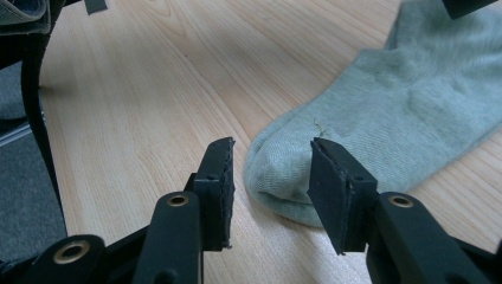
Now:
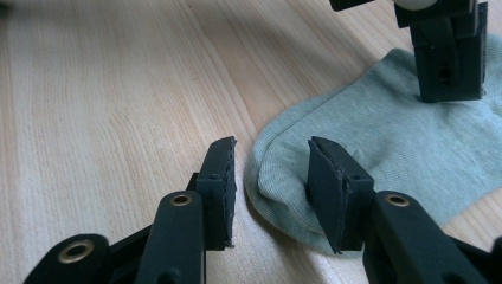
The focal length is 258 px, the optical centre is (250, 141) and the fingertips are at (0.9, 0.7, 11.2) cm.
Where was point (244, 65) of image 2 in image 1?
[235, 93]
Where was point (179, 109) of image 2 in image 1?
[189, 138]
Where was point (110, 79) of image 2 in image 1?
[134, 126]
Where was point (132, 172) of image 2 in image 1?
[161, 192]
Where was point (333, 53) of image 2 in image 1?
[307, 68]
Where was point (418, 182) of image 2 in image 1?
[387, 154]
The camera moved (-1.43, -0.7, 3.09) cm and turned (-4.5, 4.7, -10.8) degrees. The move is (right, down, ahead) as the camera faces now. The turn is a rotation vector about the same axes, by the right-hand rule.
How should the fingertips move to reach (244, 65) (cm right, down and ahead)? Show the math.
Match in image 1: (235, 93)
Lens distortion: small
Without the rotation = (235, 93) rotated by (4.5, -4.7, 10.8) degrees = (225, 67)
Parallax in x = 225 − 244 = -19 px
Pixels from centre = 225 − 250 = -25 px
Depth = (focal length × move right − pixels from centre × move ahead) ÷ parallax = (258 × (-1.43) − (-25) × 3.09) ÷ (-19) = (-368.94 − (-77.25)) ÷ (-19) = -291.69 ÷ (-19) = 15.4 cm
Right of the camera = (x − centre x) × depth ÷ focal length = (244 − 250) × 15.4 ÷ 258 = -0.4 cm
Down from the camera = (y − centre y) × depth ÷ focal length = (65 − 141) × 15.4 ÷ 258 = -4.5 cm
Offset = (right, down, depth) − fingertips = (-0.4, -4.5, 15.4) − (0.9, 0.7, 11.2) = (-1.3, -5.2, 4.2) cm
If I closed now, would that point be between the fingertips? no
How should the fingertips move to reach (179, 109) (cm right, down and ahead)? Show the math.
Match in image 1: (189, 138)
Lens distortion: small, but the parallax is too slight for a reliable depth
Depth ≈ 13.4 cm
Right of the camera = (x − centre x) × depth ÷ focal length = (179 − 250) × 13.4 ÷ 258 = -3.7 cm
Down from the camera = (y − centre y) × depth ÷ focal length = (109 − 141) × 13.4 ÷ 258 = -1.7 cm
Offset = (right, down, depth) − fingertips = (-3.7, -1.7, 13.4) − (0.9, 0.7, 11.2) = (-4.6, -2.4, 2.2) cm
If I closed now, would that point be between the fingertips? no
